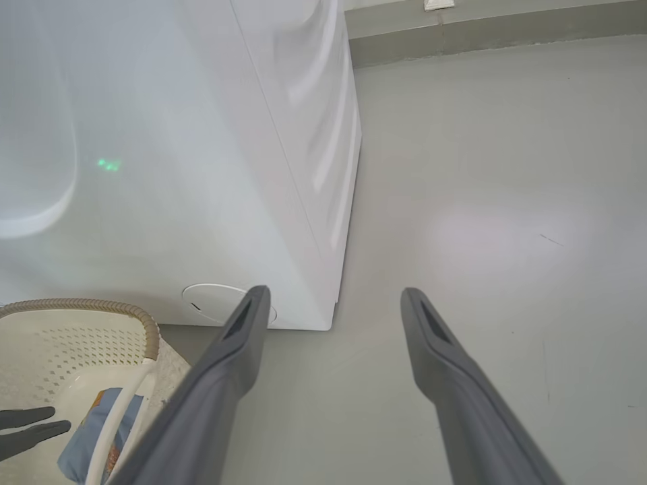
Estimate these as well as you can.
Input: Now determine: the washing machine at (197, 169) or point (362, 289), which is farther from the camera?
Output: Point (362, 289).
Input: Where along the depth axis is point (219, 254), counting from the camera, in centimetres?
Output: About 28.5 centimetres.
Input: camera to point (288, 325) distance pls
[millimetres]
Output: About 390 millimetres.
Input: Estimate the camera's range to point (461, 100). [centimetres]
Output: About 65.6 centimetres.
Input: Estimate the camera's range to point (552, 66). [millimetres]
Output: About 664 millimetres.
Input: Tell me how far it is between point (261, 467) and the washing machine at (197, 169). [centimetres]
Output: About 29.5 centimetres.
